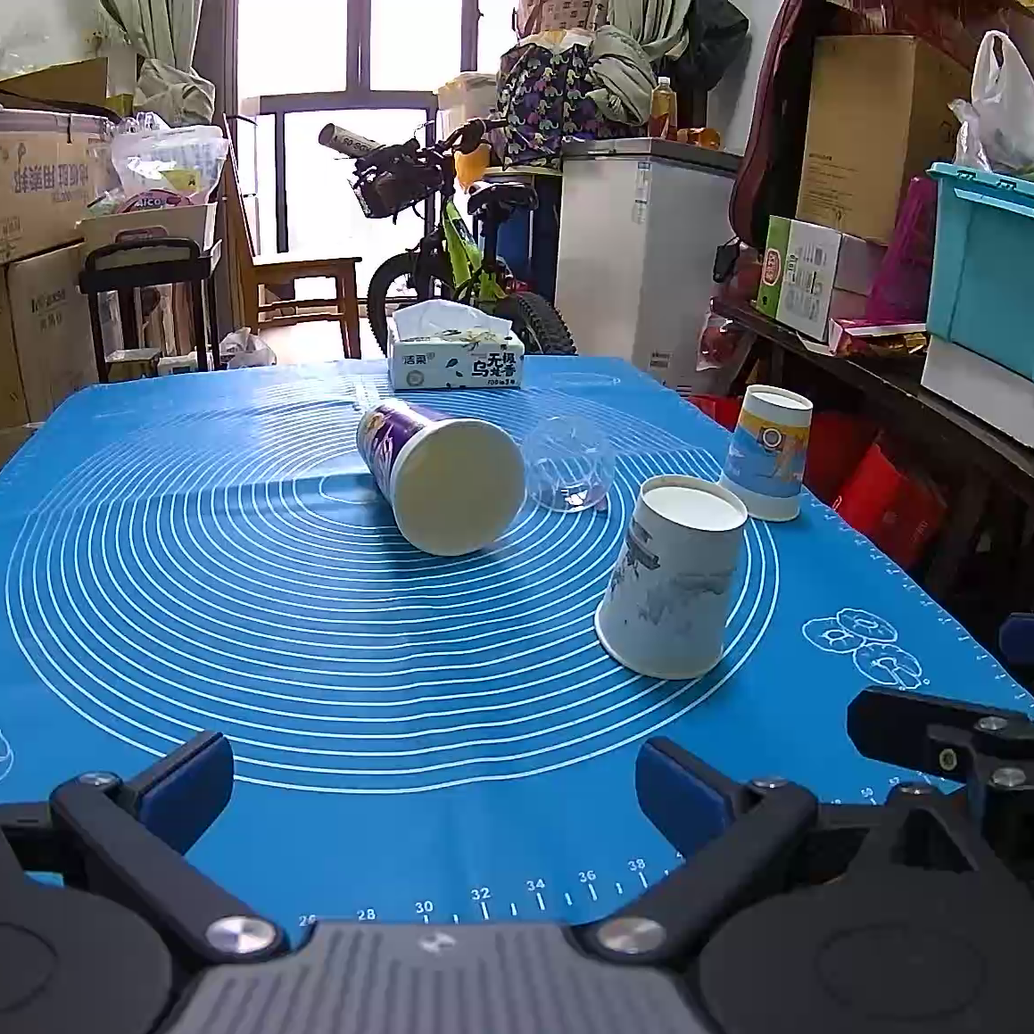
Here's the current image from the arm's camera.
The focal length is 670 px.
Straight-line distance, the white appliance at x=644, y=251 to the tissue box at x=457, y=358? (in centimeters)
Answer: 106.6 cm
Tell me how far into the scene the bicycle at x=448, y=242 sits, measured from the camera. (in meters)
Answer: 1.469 m
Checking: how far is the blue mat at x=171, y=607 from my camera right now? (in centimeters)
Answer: 34.6 cm
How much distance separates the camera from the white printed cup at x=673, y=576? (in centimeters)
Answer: 28.4 cm
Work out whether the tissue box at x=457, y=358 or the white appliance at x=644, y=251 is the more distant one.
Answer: the white appliance
